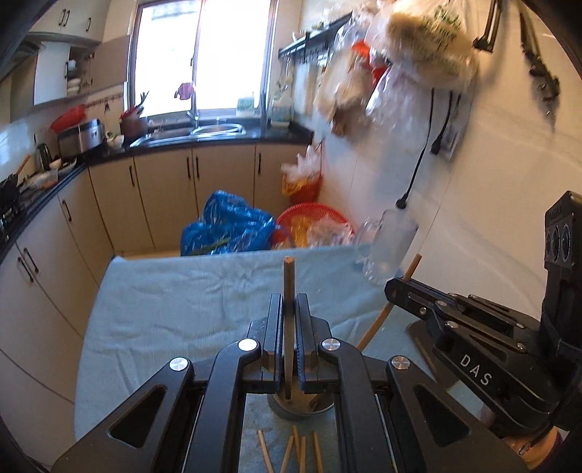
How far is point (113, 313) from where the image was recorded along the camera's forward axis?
31.2cm

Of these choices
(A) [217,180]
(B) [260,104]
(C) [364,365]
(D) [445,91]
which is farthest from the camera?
(B) [260,104]

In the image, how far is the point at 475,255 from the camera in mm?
399

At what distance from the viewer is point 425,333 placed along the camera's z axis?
357 millimetres

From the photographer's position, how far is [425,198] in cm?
54.5

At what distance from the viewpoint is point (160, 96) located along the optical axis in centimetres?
126.6

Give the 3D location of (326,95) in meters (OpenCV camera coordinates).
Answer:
(0.166, -0.660, 0.842)

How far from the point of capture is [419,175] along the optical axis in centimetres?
55.0

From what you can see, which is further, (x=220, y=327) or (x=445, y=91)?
(x=445, y=91)

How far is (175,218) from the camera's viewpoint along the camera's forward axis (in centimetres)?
130.8

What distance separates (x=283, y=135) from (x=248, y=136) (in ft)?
0.795

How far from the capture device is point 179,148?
1063 mm

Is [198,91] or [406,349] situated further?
[198,91]

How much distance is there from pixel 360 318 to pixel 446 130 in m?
0.508

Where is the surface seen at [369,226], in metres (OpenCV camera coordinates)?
(0.158, -0.033, 0.425)

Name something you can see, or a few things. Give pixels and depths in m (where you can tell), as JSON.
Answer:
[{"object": "red basket", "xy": [312, 222], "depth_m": 0.929}, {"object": "blue bag", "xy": [226, 226], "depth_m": 0.782}, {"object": "dark round utensil holder", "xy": [301, 404], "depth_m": 0.184}, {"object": "table", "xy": [182, 291], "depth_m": 0.389}, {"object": "wooden chopstick", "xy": [289, 284]}]

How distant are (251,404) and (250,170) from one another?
1.230m

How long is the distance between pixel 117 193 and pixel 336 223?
129.7cm
